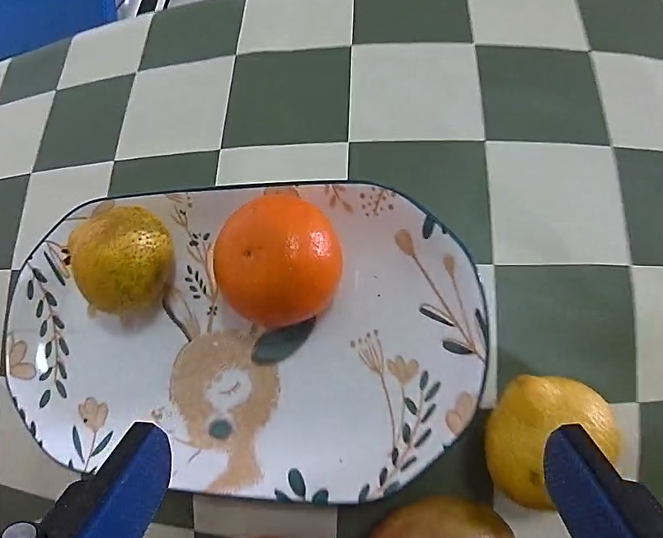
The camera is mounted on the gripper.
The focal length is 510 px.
Q: Looking at this photo, what's the depth of the orange? In centimeters, please. Return JSON.
A: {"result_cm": 22.0}
Q: Which lies at the greater depth: the floral oval plate located at (x=401, y=324) or the surface at (x=3, y=314)? Return JSON.
A: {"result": "surface at (x=3, y=314)"}
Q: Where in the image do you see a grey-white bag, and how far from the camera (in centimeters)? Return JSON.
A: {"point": null, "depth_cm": null}
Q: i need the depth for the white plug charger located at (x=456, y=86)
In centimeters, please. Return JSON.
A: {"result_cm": null}
Q: Please report the distance between the lens and the yellow citrus located at (x=122, y=259). In centimeters, please. Return JSON.
A: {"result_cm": 23.1}
